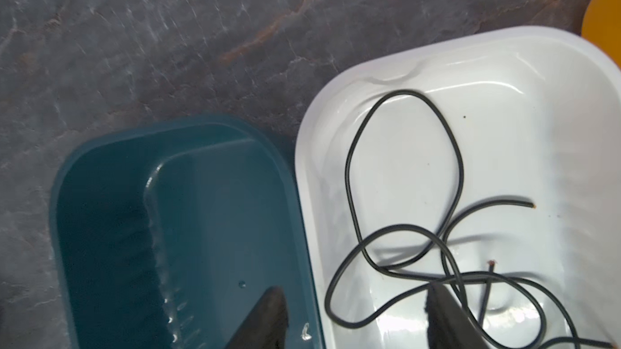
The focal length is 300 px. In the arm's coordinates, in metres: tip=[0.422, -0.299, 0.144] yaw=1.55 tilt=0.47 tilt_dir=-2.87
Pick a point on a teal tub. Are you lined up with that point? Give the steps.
Teal tub: pixel (217, 196)
Spot straight below the gripper: (373, 206)
Offset right in the image: about -0.122 m
Offset up in the image: about 0.003 m
Image right, in the arm's axes = (cos(yaw), sin(yaw)) = (cos(1.55), sin(1.55)) = (0.021, 1.000)
Image up, in the arm's axes = (-sin(yaw), cos(yaw)) = (-1.000, 0.021)
Move = offset right * image right + offset up * image up = -0.122 * (0.021, 1.000) + 0.003 * (-1.000, 0.021) = (-0.006, -0.122) m
Target = tip + move = (0.422, -0.299) + (-0.006, -0.122) = (0.416, -0.421) m
Length of the move = sqrt((-0.006)^2 + (-0.122)^2) = 0.122 m
Lined up (within 0.02 m)? 0.122 >= 0.02, so no
